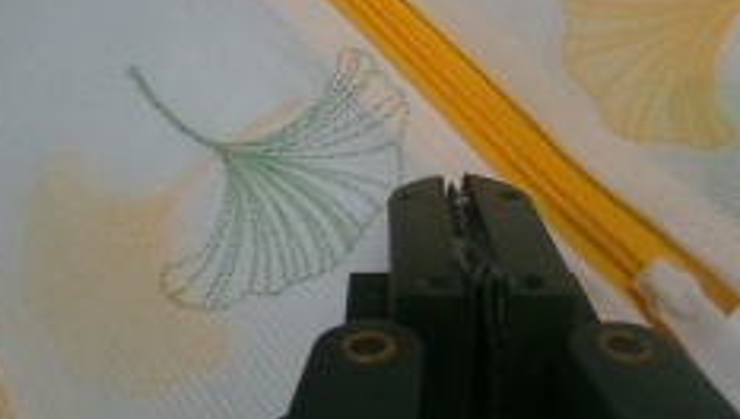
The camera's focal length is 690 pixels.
From the camera's point of view, is pixel 646,236 more than 30 centimeters away? No.
What depth would a depth sensor at the camera report for pixel 573,379? Approx. 6.6 centimeters.
Estimate, in the real 3D scene, the distance from pixel 335,42 to pixel 573,379. Approx. 8.5 centimeters.
Tell me how far into the scene pixel 627,236 sits, measured from the camera. Approx. 10.5 centimeters.
